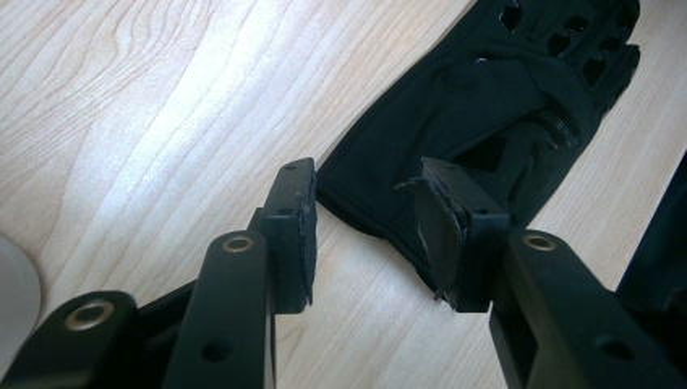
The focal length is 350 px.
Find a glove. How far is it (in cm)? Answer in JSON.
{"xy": [511, 91], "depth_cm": 18.1}
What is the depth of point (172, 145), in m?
0.166
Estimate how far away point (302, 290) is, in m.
0.086
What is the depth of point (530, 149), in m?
0.172
